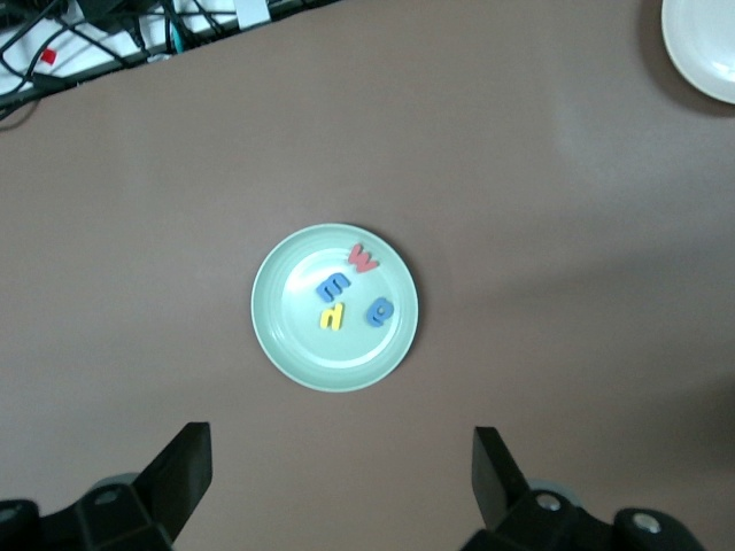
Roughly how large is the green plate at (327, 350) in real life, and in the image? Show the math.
Physical size ≈ 20.0 cm
Opposite edges: (334, 224), (334, 390)
Apparent size = 390 − 224 = 166 px
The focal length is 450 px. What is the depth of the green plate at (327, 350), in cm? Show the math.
Depth = focal length × physical size ÷ apparent size = 450 × 20.0 ÷ 166 = 54.2 cm
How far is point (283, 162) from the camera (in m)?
0.54
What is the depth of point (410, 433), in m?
0.56
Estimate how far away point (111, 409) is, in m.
0.60
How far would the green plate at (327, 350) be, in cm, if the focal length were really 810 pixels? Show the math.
Depth = focal length × physical size ÷ apparent size = 810 × 20.0 ÷ 166 = 97.6 cm
